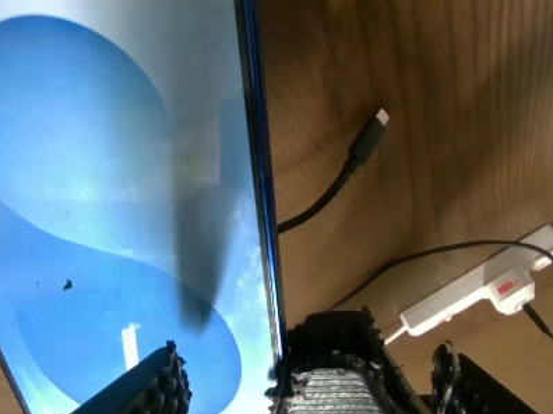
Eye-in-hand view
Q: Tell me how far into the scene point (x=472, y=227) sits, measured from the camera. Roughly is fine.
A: 41 cm
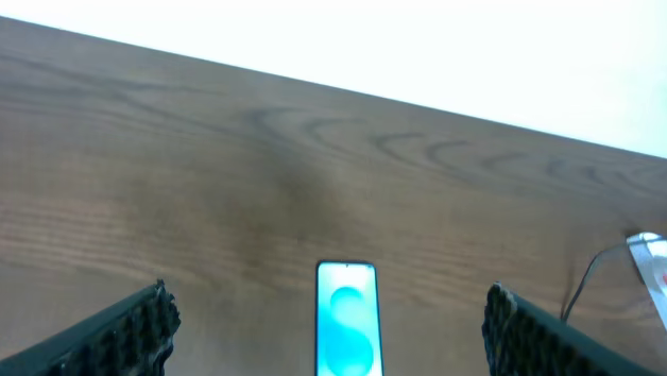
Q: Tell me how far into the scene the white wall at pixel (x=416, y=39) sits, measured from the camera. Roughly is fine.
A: 51 cm
